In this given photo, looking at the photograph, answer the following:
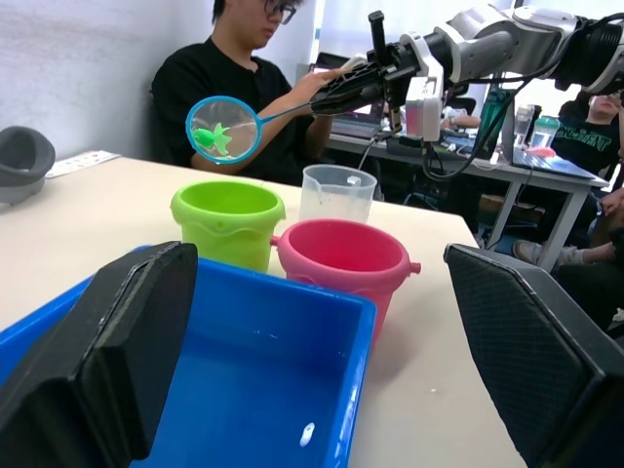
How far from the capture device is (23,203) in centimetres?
57.8

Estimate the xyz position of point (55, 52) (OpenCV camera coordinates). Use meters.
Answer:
(-0.478, -0.343, 0.718)

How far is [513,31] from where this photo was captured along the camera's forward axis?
1.184 ft

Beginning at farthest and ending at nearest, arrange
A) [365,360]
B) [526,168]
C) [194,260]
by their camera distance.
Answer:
[526,168] > [365,360] > [194,260]

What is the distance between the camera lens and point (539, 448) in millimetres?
63

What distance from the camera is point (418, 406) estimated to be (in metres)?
0.303

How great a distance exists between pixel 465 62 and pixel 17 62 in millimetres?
733

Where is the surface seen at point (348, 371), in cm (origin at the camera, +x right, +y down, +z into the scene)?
(2.4, 8.1, 22.2)

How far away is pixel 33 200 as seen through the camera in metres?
0.591

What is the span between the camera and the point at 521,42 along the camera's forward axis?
0.367m

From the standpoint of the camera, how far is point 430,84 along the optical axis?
0.321m

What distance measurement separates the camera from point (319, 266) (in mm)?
313

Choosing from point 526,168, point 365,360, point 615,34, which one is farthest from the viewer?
point 526,168

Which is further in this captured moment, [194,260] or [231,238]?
[231,238]

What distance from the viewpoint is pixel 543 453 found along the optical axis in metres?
0.063

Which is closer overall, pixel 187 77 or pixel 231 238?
pixel 231 238

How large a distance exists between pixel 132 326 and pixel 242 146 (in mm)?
377

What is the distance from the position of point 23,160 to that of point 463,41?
666 millimetres

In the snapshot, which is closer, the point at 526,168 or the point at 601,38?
the point at 601,38

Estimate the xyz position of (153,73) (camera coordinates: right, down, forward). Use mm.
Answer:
(-393, -406, 968)

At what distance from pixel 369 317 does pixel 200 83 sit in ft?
2.749

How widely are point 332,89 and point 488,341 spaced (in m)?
0.354
